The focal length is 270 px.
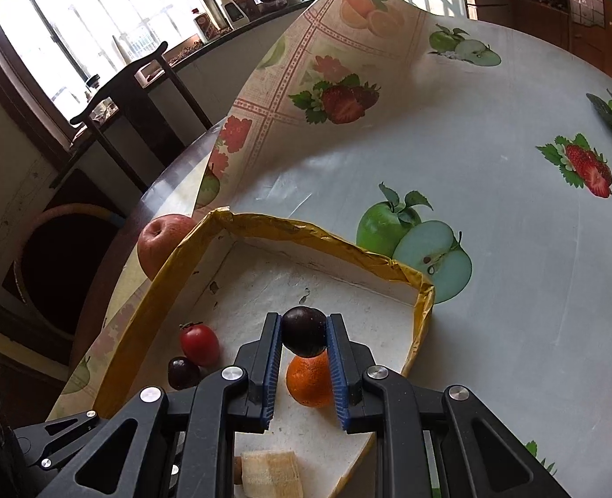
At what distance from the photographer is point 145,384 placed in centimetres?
19.4

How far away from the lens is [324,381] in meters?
0.136

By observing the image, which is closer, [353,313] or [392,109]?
[353,313]

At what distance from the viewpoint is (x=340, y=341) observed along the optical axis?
99mm

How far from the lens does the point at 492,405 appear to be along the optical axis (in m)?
0.116

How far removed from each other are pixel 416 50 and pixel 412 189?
0.641ft

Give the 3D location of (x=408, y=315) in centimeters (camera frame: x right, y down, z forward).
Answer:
(6.7, 4.3, 16.6)

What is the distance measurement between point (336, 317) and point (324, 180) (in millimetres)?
149

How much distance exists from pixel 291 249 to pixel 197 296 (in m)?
0.099

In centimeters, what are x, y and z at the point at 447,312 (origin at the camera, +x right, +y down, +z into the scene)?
(9.2, 4.1, 15.7)

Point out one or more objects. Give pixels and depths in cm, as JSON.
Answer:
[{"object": "dark plum", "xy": [305, 330], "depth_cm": 11.8}]

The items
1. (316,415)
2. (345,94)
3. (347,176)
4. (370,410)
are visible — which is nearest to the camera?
(370,410)

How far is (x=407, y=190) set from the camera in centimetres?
19.8

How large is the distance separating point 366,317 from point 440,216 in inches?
3.52

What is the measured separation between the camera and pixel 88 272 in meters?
0.986

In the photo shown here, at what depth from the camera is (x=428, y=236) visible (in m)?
0.180

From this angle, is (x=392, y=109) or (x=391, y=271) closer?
(x=391, y=271)

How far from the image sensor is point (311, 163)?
0.250 meters
